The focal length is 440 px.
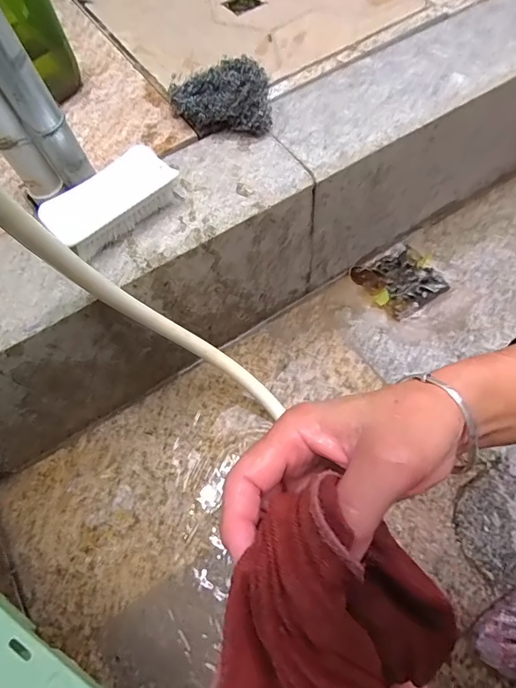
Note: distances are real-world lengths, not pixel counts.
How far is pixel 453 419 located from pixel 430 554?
1.033ft

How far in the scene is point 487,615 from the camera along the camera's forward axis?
410mm

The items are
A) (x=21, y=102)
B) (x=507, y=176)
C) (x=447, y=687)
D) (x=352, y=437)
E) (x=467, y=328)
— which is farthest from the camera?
(x=507, y=176)

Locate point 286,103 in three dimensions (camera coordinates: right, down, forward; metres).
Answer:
(0.031, -0.260, 0.475)

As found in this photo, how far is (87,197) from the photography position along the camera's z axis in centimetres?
38.8

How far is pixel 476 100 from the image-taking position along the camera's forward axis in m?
0.478

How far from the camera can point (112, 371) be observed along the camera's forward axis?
480 mm

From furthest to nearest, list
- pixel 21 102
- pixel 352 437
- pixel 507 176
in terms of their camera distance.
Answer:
pixel 507 176, pixel 21 102, pixel 352 437

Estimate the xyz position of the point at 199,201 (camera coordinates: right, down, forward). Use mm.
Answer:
(-56, -137, 422)

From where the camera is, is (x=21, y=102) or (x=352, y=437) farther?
(x=21, y=102)

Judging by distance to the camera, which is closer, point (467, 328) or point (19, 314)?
point (19, 314)

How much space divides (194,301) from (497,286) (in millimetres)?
407

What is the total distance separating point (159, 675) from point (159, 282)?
38.0cm

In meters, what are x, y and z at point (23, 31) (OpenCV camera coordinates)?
(-0.247, -0.329, 0.464)

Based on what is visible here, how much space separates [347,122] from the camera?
45.9 centimetres

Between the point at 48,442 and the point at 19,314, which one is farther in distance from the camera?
the point at 48,442

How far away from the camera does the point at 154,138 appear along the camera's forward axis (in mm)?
462

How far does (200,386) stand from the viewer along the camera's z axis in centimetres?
56.1

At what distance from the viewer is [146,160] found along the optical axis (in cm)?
40.9

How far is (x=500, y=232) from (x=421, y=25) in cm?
28.4

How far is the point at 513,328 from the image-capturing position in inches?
21.92

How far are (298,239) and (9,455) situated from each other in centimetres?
40.6

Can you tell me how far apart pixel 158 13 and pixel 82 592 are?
69.9cm
